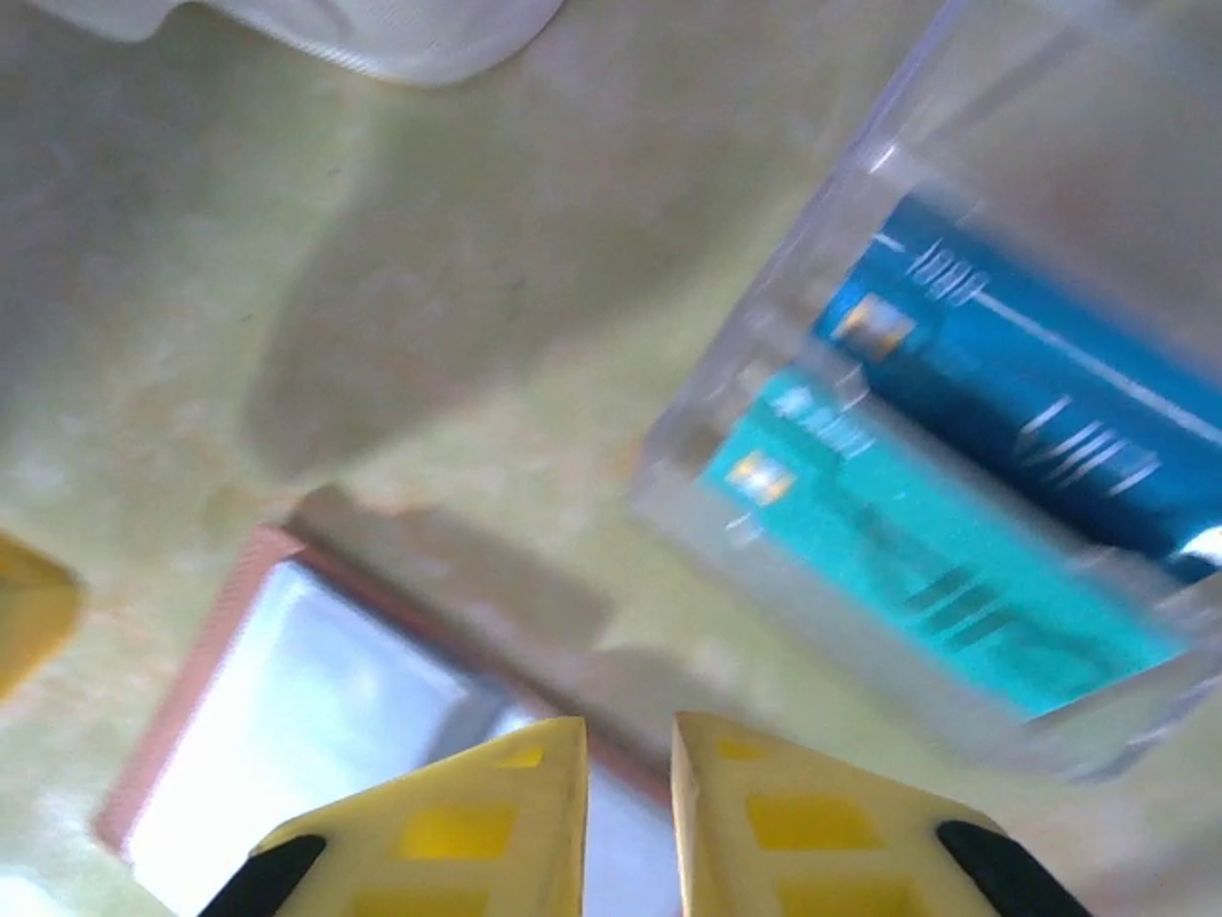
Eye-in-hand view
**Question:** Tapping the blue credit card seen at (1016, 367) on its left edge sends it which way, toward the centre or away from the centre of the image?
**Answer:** Away from the centre.

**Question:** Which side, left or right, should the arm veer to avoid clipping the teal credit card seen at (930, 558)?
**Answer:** Left.

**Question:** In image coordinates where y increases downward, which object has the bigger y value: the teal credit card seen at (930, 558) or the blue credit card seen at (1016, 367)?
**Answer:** The teal credit card.

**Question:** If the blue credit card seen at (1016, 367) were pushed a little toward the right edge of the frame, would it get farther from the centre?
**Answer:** Yes.

